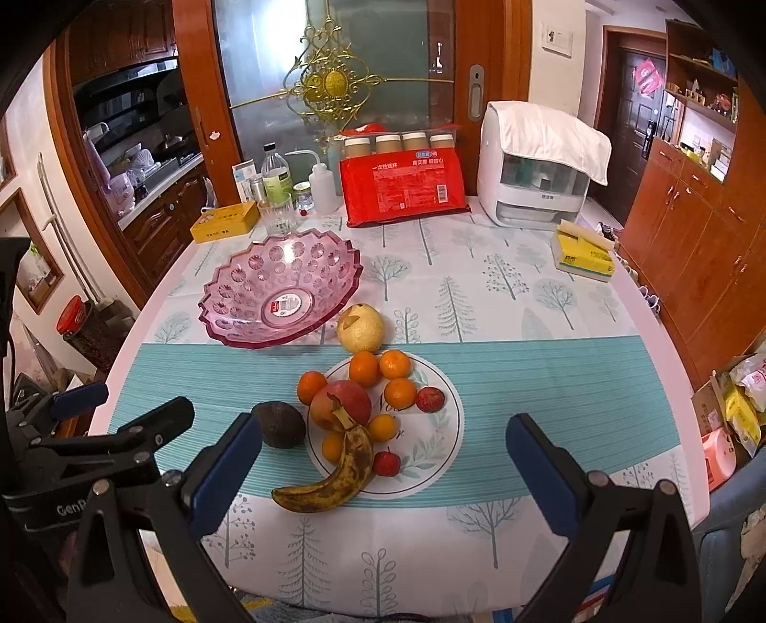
A tool is carried from the bottle near [274, 180] straight over to the yellow packet near [582, 254]. Does it head right or left in the picture?
right
If a scanner moves across this frame left to right, which of the yellow packet near [582, 254] or the spotted banana near [335, 475] gets scanned earlier?
the spotted banana
If you ran np.fliplr on the photo, which side would the yellow tin near [225, 222] appear on, left or right?
right
